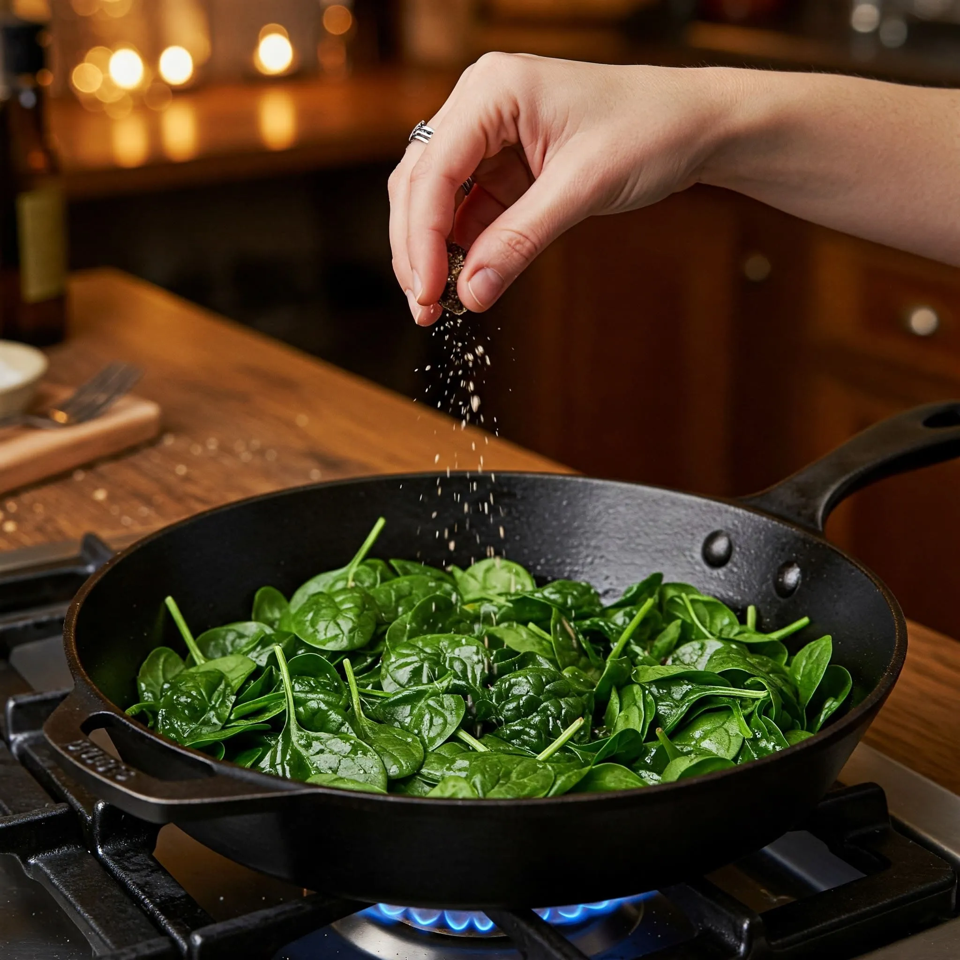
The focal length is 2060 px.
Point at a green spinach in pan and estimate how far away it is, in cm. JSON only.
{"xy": [490, 686], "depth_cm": 78.1}
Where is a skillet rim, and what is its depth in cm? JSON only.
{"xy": [484, 805], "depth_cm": 64.7}
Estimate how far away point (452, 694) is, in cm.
76.0
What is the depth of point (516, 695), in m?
0.757
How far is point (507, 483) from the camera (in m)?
0.931
